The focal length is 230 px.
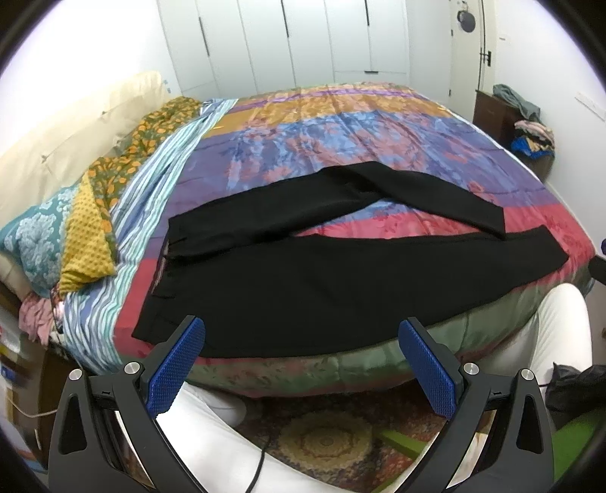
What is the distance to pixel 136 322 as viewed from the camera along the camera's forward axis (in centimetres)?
36.3

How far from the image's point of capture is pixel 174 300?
0.38 m

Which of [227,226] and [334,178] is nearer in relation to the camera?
[227,226]

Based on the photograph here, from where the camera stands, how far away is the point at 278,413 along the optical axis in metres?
0.63

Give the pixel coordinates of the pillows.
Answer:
[49,235]

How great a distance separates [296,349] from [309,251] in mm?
181

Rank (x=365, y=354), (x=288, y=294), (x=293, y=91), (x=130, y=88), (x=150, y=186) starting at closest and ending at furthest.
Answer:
(x=365, y=354)
(x=288, y=294)
(x=150, y=186)
(x=130, y=88)
(x=293, y=91)

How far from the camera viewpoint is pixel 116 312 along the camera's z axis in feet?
1.26

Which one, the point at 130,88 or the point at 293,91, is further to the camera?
the point at 293,91

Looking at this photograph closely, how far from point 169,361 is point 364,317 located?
29.5 cm

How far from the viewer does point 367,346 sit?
0.985 feet

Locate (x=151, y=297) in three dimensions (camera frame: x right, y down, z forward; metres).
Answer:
(-0.297, 0.093, 0.393)

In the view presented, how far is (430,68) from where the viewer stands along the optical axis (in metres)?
1.93

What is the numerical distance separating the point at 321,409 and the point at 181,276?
0.59 meters

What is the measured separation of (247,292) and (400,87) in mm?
1798

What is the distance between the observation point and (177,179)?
69.7 centimetres

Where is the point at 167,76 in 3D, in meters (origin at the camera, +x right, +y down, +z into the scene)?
(-1.273, -1.672, 1.509)

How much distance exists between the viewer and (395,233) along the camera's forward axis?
17.20 inches
